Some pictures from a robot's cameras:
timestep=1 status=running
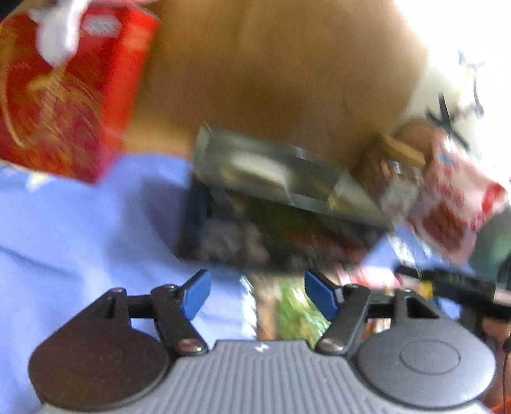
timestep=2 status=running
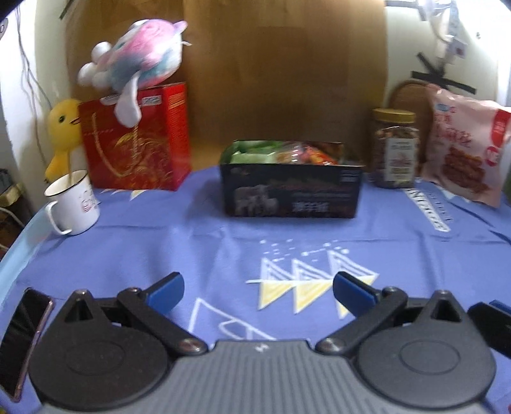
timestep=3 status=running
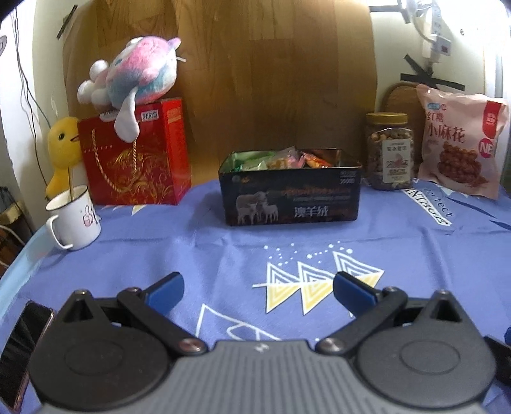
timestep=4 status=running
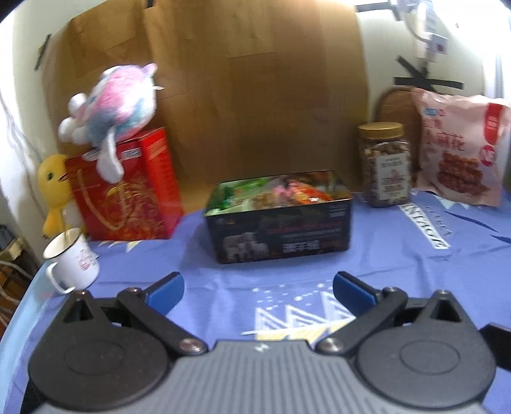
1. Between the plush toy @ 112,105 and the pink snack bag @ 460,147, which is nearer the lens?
The plush toy
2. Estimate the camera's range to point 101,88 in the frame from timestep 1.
6.4 inches
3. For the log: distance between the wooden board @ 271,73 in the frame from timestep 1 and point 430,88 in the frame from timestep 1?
12.9 inches
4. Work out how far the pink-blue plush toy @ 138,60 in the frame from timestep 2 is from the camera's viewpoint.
10.8 inches
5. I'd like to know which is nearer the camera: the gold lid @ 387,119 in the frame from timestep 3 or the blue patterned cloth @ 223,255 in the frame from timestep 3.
The blue patterned cloth
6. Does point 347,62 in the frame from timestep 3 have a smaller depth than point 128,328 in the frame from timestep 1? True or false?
False
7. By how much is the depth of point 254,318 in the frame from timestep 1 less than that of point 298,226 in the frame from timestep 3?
6.5 inches
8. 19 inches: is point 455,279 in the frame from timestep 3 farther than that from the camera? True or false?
False
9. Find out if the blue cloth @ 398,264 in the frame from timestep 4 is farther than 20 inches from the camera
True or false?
False
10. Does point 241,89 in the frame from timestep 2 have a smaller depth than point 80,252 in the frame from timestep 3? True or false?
False
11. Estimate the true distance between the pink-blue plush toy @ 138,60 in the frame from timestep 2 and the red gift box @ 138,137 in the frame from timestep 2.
5.6 inches
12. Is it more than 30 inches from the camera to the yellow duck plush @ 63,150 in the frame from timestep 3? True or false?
False
